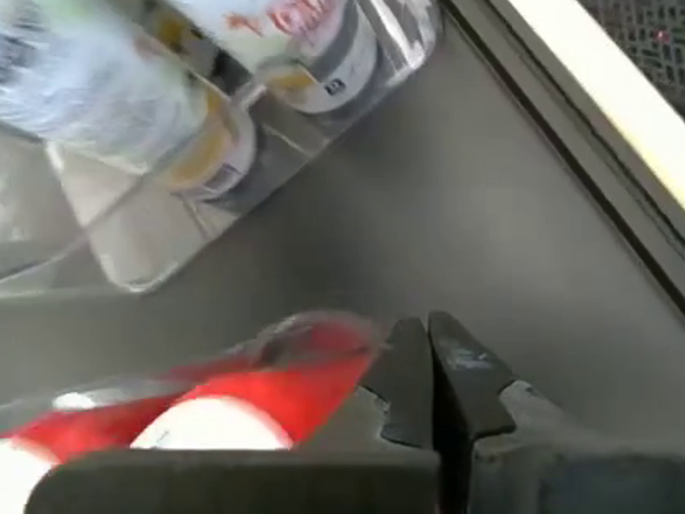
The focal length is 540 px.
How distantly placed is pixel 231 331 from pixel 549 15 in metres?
0.211

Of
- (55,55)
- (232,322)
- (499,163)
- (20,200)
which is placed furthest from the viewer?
(20,200)

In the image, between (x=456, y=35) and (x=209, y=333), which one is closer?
(x=456, y=35)

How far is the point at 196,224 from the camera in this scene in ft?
0.965

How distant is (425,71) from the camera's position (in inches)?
10.20

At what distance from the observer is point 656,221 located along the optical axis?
0.662 feet

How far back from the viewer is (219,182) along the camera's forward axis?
26.9 centimetres

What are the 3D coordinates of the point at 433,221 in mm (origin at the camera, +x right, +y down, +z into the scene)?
(43, -16, 248)

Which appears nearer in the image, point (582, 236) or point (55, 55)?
point (55, 55)

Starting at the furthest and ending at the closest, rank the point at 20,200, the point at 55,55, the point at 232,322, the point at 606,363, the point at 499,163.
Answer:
1. the point at 20,200
2. the point at 232,322
3. the point at 499,163
4. the point at 606,363
5. the point at 55,55

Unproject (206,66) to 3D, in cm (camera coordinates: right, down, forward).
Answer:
(-6.9, -9.6, 27.1)

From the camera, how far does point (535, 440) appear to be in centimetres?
6.0

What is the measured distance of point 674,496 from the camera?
3.4 cm

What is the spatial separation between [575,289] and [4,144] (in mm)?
367

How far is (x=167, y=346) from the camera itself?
291 millimetres

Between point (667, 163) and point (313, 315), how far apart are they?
0.165m

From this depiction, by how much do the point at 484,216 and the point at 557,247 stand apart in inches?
1.34

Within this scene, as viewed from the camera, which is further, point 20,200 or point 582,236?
point 20,200

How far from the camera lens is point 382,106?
0.870ft

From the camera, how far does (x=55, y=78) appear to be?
0.174 m

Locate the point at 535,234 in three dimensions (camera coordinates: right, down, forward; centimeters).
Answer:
(8.5, -1.0, 23.0)

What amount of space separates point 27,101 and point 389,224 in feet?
0.501

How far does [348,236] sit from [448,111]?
0.252ft
